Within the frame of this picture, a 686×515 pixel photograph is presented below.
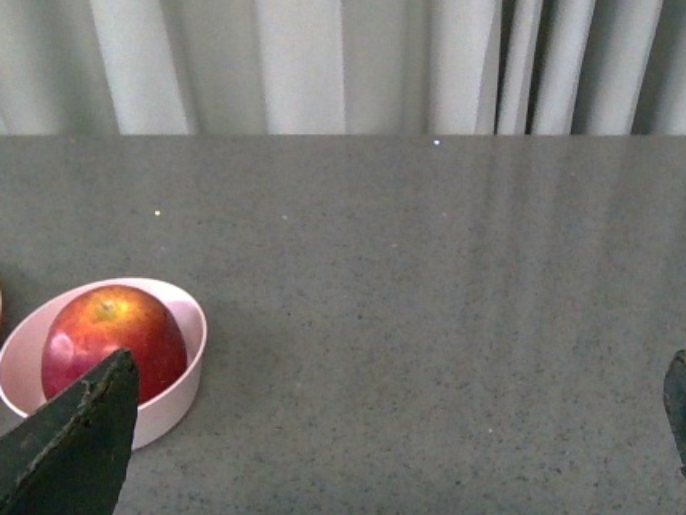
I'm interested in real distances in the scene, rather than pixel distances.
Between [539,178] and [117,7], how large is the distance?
1.545ft

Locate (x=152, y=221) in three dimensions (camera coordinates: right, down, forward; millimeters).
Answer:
(-175, -34, 587)

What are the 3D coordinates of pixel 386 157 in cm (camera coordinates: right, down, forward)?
(4.7, -11.0, 69.2)

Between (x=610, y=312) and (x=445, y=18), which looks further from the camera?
(x=445, y=18)

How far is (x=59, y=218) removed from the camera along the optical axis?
59.1cm

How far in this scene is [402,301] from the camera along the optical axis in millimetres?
486

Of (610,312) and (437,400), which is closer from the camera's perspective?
(437,400)

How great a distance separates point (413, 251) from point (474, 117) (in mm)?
229

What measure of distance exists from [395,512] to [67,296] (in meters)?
0.254

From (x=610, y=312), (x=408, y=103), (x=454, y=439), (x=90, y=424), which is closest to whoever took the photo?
(x=90, y=424)

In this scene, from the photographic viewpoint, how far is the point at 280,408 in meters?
0.403

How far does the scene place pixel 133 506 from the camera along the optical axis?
350mm

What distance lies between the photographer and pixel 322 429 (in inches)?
15.37

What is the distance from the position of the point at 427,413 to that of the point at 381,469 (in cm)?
5.0

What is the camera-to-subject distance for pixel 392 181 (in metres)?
0.645

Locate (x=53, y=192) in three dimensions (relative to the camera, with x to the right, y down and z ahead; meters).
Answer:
(-0.288, -0.065, 0.631)

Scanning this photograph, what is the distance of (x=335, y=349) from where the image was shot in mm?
445

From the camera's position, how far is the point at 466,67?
0.660 meters

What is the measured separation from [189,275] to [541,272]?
0.932ft

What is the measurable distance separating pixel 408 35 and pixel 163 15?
0.259 m

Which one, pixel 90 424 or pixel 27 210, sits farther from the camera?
pixel 27 210

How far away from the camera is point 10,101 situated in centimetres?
72.0

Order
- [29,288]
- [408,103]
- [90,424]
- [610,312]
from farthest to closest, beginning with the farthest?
[408,103] > [29,288] > [610,312] > [90,424]
